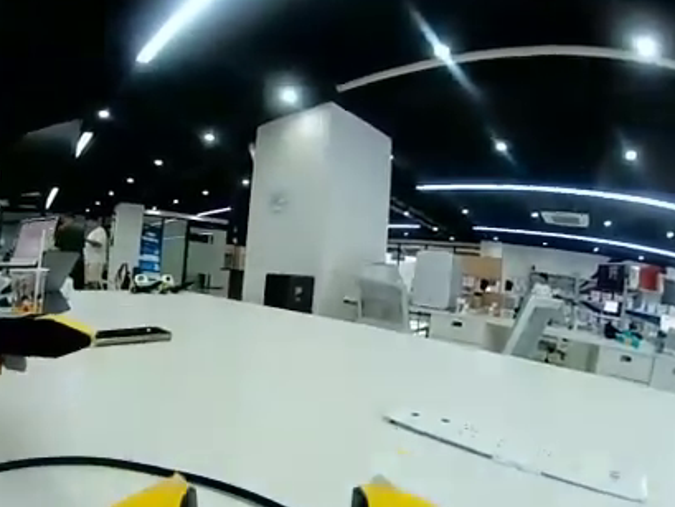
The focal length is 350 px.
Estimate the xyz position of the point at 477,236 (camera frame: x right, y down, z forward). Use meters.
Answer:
(2.444, -0.368, 5.732)

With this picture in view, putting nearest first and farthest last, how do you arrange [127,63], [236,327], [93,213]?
[236,327] < [127,63] < [93,213]

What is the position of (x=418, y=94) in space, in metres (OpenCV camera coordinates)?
(0.846, -1.578, 3.140)

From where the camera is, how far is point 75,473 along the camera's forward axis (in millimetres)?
141

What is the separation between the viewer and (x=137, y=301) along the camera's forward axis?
109.1 centimetres

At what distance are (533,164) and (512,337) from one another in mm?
4028

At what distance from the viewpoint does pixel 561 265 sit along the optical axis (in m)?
5.20

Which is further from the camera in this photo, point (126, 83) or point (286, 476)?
point (126, 83)

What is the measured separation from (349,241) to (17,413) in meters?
2.99

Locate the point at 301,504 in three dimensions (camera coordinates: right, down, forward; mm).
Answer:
(-16, 151, 171)

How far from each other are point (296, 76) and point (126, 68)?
1.57 m

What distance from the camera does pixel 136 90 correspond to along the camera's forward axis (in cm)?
285.8

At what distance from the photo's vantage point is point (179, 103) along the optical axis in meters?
3.25

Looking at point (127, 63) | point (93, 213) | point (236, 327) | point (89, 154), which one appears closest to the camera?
point (236, 327)

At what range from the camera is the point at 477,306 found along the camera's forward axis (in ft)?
8.52

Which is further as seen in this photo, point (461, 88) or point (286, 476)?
point (461, 88)

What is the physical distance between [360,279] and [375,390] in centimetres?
223.3

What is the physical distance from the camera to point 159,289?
4.867ft

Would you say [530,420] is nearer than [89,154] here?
Yes

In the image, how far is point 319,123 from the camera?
122.91 inches

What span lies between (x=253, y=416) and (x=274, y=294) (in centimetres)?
258.2

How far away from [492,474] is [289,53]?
3.10m

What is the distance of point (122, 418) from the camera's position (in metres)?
0.24
